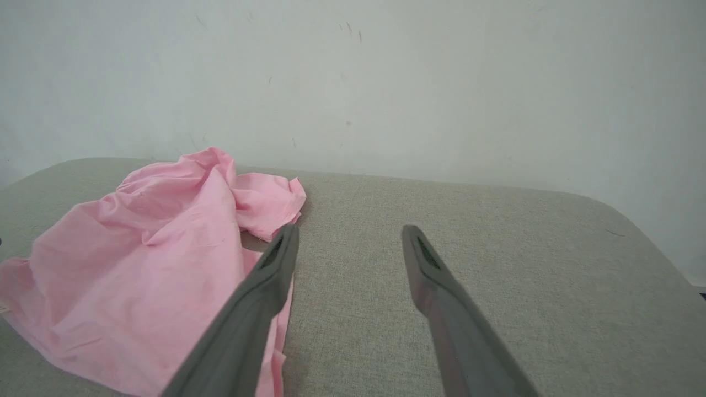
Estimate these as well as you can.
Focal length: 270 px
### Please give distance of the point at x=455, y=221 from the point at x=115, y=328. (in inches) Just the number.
13.6

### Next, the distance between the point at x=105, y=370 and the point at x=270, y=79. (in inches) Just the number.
19.1

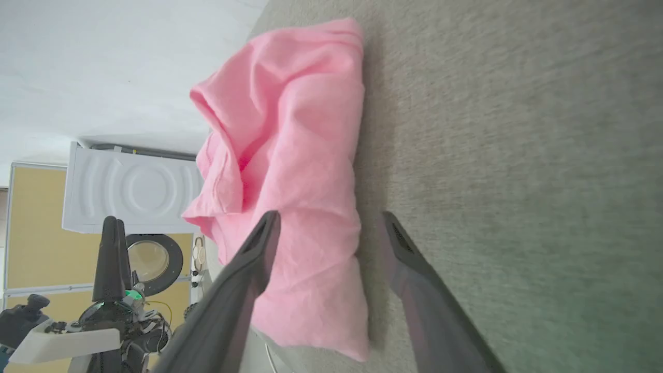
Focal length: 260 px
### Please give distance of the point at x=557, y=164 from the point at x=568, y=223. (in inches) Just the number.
0.7

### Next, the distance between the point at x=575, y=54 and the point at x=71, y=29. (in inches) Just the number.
34.0

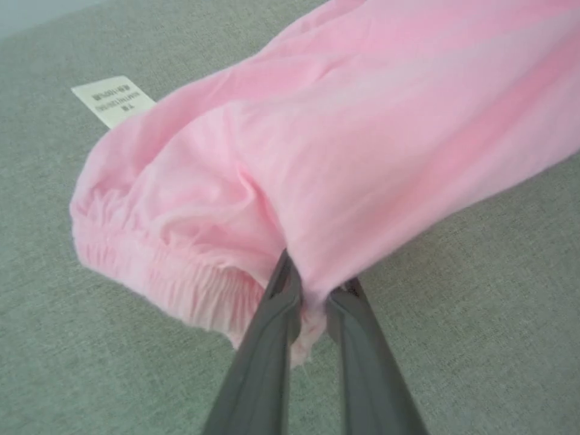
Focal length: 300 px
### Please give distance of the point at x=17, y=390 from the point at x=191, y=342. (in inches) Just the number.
2.9

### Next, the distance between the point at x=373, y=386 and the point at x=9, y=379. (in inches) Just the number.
6.3

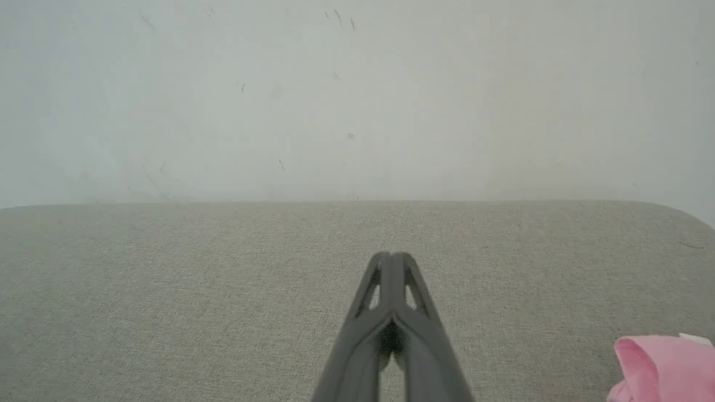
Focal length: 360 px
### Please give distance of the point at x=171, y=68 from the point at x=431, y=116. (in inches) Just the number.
15.5

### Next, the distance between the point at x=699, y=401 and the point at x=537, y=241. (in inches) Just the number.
7.9

